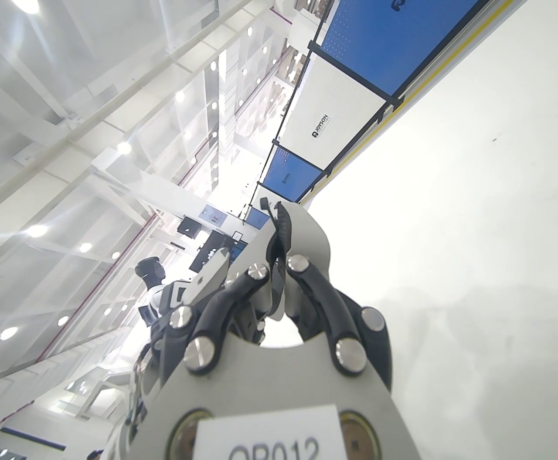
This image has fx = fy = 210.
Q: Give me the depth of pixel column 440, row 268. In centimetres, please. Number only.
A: 17.5
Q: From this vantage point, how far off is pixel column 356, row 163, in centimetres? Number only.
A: 49.7
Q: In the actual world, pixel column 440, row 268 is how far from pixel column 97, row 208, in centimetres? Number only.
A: 729.6
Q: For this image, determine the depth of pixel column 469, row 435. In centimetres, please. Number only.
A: 10.8
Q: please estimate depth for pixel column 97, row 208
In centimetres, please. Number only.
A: 529.2
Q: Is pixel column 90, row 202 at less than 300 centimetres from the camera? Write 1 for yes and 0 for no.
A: 0
